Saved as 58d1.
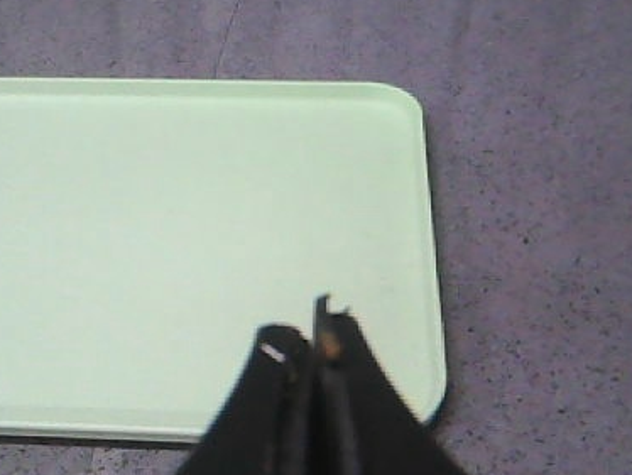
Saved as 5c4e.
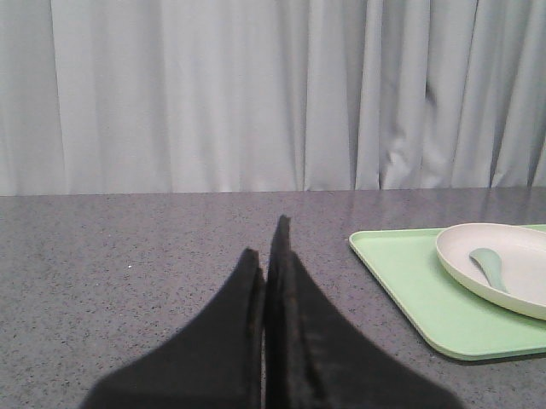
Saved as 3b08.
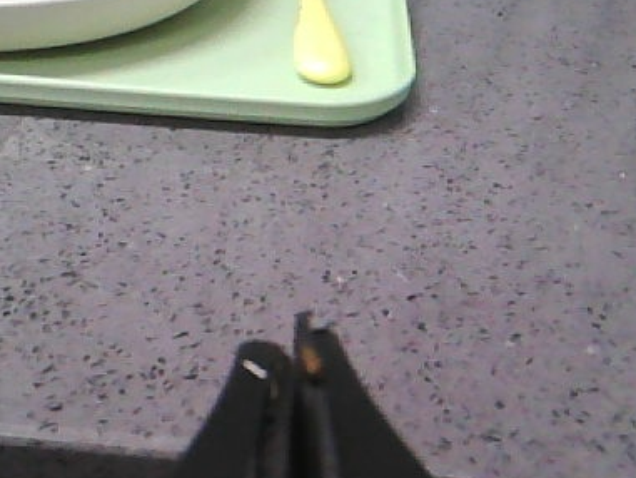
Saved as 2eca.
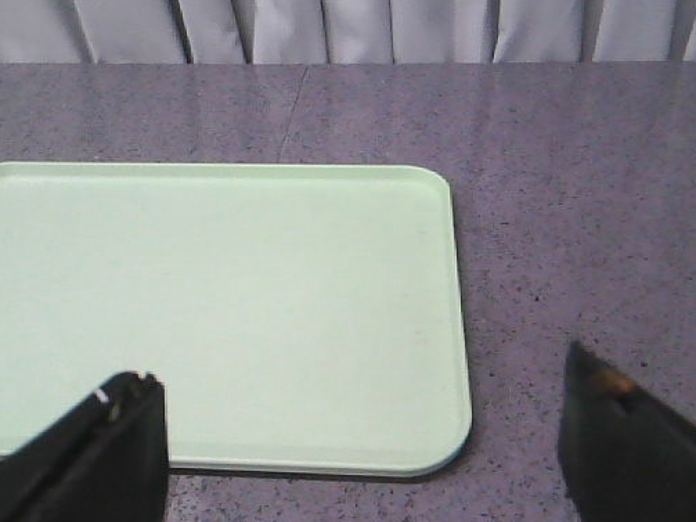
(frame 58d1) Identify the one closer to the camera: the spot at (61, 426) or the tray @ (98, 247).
spot at (61, 426)
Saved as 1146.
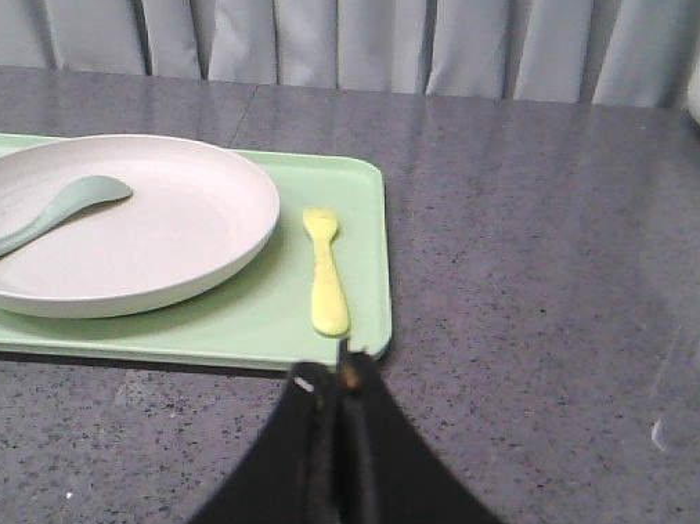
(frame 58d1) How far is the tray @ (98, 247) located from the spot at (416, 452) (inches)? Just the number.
14.3
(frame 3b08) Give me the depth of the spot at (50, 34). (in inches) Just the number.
11.8
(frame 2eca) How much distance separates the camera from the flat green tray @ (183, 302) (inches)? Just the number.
16.6
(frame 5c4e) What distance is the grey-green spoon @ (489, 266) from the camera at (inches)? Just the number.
21.1
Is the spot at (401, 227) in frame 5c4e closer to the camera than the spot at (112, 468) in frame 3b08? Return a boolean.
False
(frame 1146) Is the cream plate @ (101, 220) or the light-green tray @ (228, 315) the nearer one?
light-green tray
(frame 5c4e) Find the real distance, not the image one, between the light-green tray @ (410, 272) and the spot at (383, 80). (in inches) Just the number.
16.6
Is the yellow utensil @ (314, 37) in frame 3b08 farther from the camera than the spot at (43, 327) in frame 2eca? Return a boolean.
False
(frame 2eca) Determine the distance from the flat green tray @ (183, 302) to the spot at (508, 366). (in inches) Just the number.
7.8
